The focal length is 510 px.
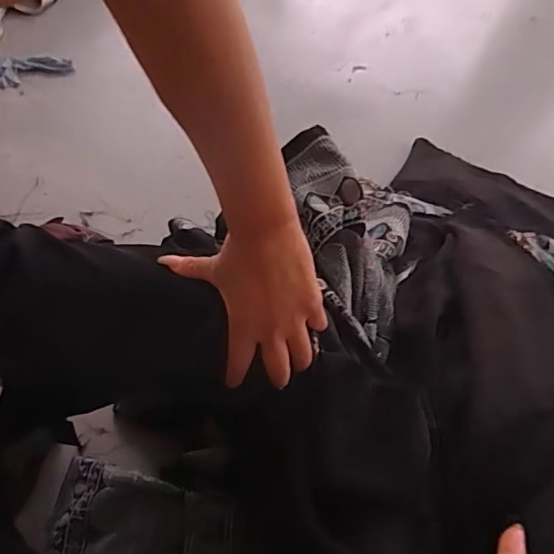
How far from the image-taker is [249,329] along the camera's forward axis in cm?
39.4

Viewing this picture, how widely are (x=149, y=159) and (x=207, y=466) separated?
2.249 feet

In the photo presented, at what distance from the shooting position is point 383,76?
4.257 ft

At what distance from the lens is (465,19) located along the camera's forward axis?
1465 mm

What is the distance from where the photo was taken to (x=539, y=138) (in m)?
1.327

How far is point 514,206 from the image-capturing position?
1.102 m

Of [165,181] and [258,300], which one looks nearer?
[258,300]

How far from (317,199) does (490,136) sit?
0.845 meters

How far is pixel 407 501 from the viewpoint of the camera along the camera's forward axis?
0.446m

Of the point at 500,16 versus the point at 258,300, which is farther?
the point at 500,16

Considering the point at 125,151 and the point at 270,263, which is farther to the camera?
the point at 125,151

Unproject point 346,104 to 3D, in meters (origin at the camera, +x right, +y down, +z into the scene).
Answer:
(0.158, -0.413, 1.306)

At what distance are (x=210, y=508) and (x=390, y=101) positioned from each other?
40.66 inches

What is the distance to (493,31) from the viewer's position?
4.864 feet

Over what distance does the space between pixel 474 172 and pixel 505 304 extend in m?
0.600

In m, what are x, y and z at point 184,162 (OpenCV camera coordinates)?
(-0.198, -0.238, 1.079)

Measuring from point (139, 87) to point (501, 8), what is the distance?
3.393 feet

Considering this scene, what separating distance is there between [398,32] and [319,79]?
0.262 meters

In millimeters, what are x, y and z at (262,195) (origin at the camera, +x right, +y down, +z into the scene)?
(-11, -52, 340)

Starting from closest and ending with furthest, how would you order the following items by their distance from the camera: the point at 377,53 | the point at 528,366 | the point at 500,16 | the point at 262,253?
the point at 262,253
the point at 528,366
the point at 377,53
the point at 500,16

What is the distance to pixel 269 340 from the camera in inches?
15.34

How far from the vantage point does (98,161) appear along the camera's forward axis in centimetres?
107.0

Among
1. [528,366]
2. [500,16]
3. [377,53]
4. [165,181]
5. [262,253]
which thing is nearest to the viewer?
[262,253]
